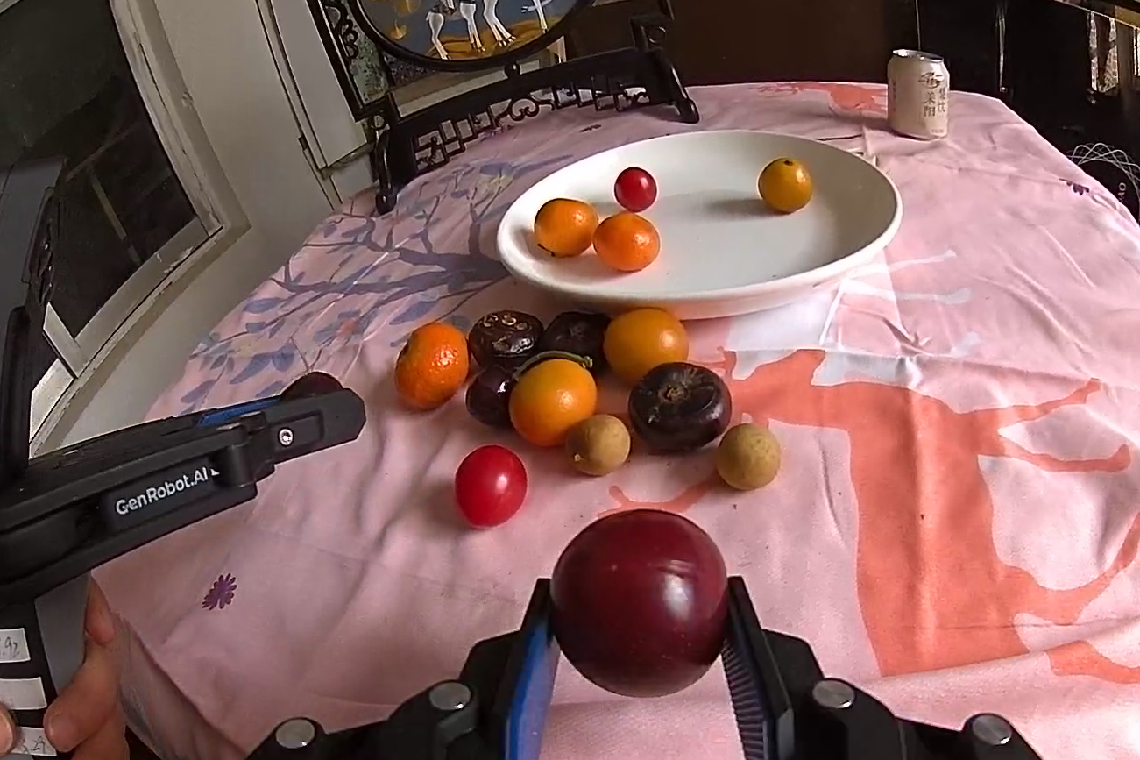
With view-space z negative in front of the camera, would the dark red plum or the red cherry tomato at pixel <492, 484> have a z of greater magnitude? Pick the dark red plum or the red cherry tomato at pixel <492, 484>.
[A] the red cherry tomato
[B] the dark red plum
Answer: A
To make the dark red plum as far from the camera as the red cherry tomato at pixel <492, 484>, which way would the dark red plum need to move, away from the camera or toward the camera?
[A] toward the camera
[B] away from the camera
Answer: B
